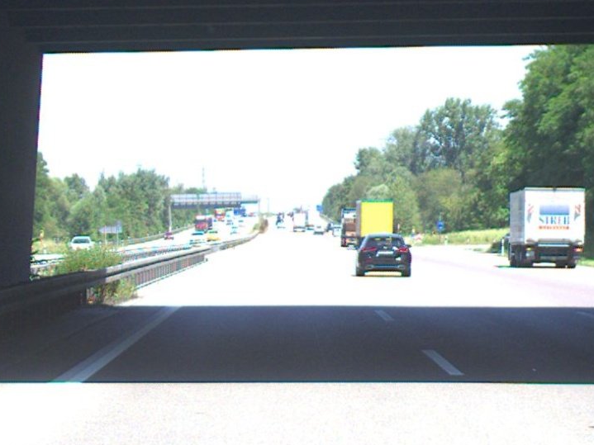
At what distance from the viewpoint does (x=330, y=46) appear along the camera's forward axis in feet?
171

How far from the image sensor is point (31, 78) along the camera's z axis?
46.0 m

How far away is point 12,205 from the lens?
4411 cm

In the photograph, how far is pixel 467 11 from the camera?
46.6 metres

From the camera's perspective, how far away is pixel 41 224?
49.2 meters
